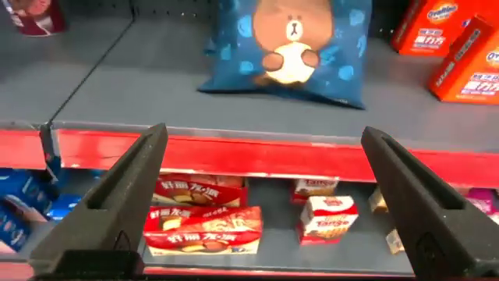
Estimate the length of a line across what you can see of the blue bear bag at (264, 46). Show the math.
Physical span ≈ 21.7 cm
Opposite edges: (209, 42), (364, 54)
Span in pixels = √((364 - 209)² + (54 - 42)²) = 155 px
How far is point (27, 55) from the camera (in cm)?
34.6
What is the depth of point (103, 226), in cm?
7.0
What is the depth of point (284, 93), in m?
0.320
